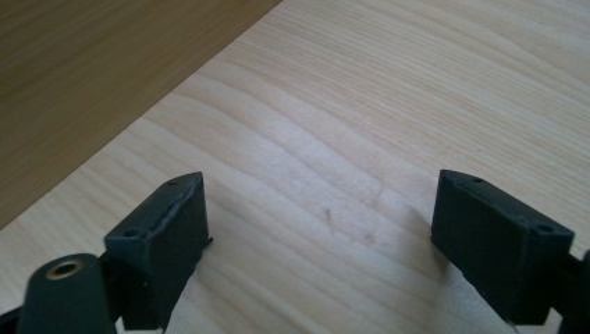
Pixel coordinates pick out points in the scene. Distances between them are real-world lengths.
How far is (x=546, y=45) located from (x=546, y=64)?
1.5 cm

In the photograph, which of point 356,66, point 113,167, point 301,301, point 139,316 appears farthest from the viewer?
point 356,66

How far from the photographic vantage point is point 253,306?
9.0 cm

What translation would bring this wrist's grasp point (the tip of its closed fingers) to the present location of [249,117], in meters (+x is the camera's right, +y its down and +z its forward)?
(-0.027, -0.029, 0.012)

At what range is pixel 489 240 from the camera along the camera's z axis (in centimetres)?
6.7

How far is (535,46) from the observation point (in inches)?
5.77

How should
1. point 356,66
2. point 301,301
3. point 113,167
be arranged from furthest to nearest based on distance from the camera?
point 356,66 > point 113,167 > point 301,301

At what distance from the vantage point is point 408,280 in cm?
9.3

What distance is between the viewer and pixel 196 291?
0.092 meters

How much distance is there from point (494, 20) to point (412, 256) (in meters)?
0.138

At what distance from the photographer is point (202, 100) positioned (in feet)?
0.422

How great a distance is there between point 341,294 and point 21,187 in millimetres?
109

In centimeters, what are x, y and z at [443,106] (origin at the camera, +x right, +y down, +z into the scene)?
(6.3, -2.6, 12.8)

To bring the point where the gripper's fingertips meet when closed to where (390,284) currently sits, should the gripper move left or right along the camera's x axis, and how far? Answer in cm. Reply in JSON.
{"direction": "right", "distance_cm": 2.1}

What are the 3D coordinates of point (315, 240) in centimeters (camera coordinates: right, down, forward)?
(0.7, 2.4, 10.0)

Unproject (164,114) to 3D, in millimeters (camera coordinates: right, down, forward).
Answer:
(-53, -22, 125)

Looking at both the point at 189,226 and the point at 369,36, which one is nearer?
the point at 189,226

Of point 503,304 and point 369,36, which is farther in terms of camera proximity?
point 369,36

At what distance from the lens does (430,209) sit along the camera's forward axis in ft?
0.343

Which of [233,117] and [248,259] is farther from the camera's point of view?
[233,117]

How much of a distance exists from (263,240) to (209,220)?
0.065 feet

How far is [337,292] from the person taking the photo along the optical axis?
91 millimetres

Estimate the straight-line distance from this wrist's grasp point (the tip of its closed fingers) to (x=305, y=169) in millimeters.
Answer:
9

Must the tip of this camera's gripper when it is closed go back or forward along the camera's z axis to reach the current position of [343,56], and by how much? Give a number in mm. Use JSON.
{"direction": "forward", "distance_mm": 30}

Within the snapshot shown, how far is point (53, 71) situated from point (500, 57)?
179 mm

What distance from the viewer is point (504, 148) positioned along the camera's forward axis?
117 mm
